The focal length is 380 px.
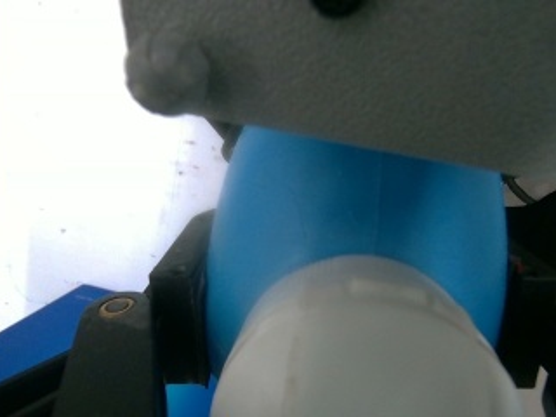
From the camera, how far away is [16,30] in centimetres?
36.8

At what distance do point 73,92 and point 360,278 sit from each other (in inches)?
15.74

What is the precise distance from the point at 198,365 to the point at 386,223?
0.048 metres

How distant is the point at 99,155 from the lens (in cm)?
38.4

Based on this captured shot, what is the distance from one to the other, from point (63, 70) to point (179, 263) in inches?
14.76

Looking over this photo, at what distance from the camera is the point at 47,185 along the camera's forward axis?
401mm

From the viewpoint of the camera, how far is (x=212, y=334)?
3.10 inches

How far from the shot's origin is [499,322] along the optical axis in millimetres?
75

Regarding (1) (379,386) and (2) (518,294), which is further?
(2) (518,294)

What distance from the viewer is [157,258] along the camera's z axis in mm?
400

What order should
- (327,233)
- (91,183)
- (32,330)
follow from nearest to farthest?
(327,233) < (32,330) < (91,183)

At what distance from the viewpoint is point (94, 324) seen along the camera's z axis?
0.222 feet

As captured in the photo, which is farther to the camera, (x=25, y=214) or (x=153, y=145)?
(x=25, y=214)

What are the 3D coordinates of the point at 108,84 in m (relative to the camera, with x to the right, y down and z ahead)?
(-0.162, -0.119, 0.366)

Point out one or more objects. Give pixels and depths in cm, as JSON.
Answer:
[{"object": "white cap", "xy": [362, 348], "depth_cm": 4.9}]

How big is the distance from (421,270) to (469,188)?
20mm

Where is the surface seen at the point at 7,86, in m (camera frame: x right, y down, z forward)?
(-0.268, -0.122, 0.383)

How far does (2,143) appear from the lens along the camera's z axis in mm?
399
